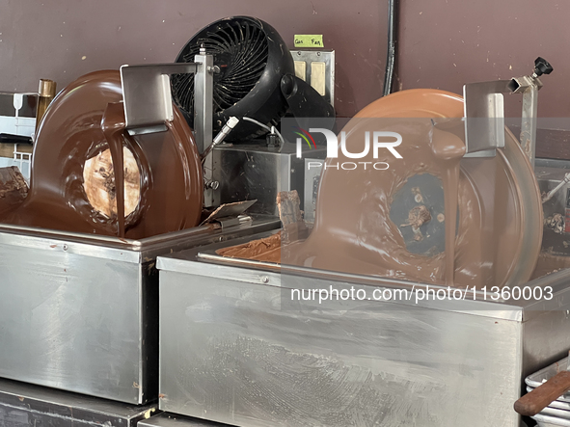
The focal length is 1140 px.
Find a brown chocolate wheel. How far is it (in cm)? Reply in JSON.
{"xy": [378, 194], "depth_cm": 186.5}
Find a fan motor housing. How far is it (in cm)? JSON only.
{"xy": [238, 74], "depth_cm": 223.6}
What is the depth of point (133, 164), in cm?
200.1
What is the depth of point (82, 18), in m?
2.75
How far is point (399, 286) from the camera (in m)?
1.70
